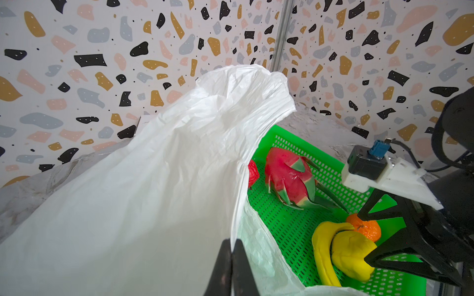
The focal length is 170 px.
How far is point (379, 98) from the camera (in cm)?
57.1
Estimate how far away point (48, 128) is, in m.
0.382
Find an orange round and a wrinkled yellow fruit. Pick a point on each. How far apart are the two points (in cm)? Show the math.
Orange round: pixel (367, 227), depth ≈ 31.2 cm
Wrinkled yellow fruit: pixel (353, 246), depth ≈ 27.9 cm
Offset across the image ≈ 5.5 cm
Depth offset = 31.2 - 27.9 = 3.3 cm
Total distance = sqrt(offset across the image^2 + depth offset^2) = sqrt(5.5^2 + 3.3^2) = 6.4 cm
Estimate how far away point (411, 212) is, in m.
0.189
